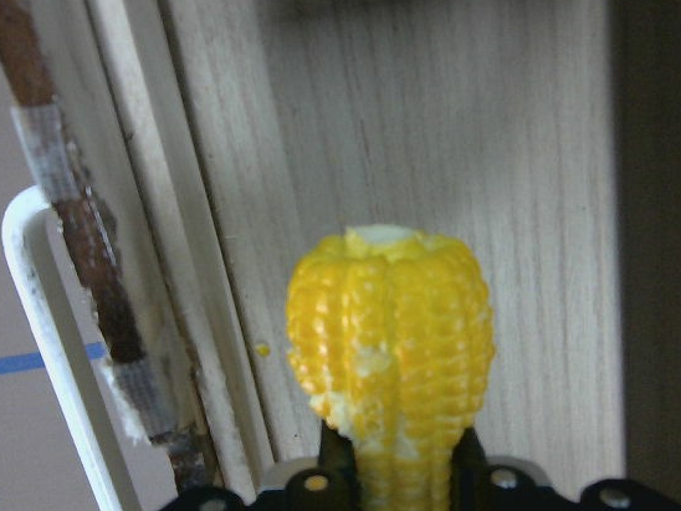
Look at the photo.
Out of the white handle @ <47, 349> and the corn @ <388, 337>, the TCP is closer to the corn.
